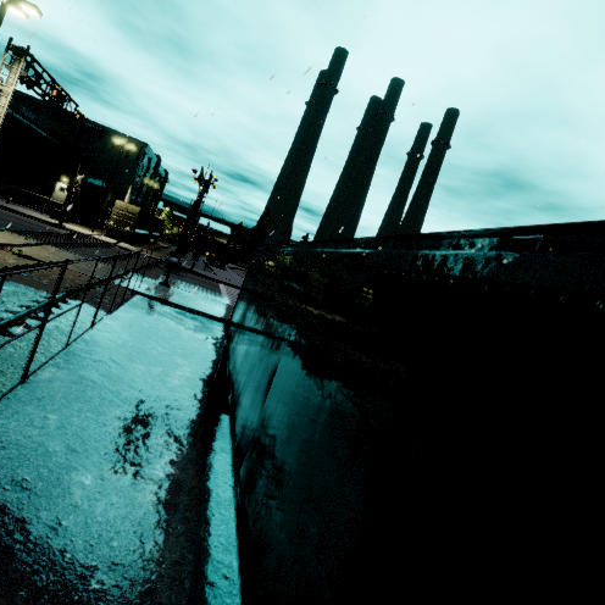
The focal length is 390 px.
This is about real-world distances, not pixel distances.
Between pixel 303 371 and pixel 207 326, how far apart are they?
1503cm

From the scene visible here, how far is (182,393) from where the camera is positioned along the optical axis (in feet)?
30.9

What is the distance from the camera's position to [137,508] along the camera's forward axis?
17.3 ft

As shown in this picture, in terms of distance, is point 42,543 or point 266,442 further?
point 42,543

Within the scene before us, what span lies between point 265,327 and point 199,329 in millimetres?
11341

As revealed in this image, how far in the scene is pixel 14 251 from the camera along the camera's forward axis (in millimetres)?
15924

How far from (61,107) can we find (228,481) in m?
25.6

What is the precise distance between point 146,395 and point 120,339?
2.65 metres

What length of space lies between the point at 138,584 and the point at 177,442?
3063 mm

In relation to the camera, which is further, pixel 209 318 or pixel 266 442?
pixel 209 318

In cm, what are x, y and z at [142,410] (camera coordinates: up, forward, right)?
(-213, 787, -321)

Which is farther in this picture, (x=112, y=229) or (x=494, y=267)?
(x=112, y=229)

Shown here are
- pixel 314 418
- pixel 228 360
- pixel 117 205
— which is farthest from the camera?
pixel 117 205

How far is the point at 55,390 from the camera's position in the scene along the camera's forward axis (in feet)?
21.9

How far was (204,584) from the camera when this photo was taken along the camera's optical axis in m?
4.56

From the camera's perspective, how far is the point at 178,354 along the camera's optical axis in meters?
12.2

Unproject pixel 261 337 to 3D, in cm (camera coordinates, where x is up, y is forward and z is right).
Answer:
(-51, 586, -63)

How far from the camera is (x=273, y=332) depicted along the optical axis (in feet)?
16.9

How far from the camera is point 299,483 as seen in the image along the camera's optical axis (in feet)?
9.00

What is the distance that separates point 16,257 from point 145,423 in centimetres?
1261

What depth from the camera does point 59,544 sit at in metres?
4.24

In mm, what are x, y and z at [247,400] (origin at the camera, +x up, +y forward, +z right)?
(-1303, 5331, -760)

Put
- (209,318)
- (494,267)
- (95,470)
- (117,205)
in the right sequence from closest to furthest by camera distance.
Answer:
(494,267) → (95,470) → (209,318) → (117,205)
